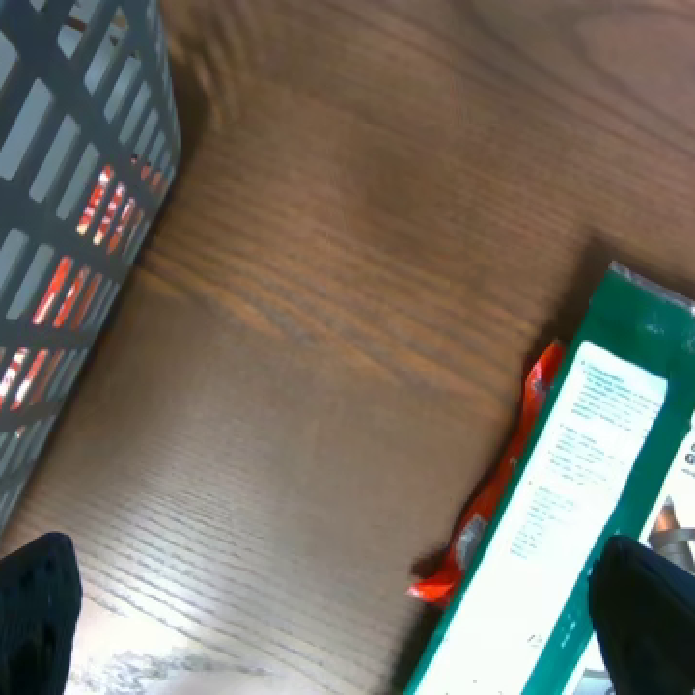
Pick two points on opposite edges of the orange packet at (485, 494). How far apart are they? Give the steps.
Physical size ≈ 16.2 cm
Edge pixels: (427, 601), (563, 352)
Apparent size = √((563 - 427)² + (601 - 352)²) = 284 px
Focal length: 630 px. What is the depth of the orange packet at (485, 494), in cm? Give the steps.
Distance from the camera = focal length · physical size / apparent size = 630 · 16.2 / 284 = 35.9 cm
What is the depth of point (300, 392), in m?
0.369
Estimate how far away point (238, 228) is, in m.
0.372
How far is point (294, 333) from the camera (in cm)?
37.1
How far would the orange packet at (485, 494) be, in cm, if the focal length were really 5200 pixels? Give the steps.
Distance from the camera = focal length · physical size / apparent size = 5200 · 16.2 / 284 = 296.6 cm
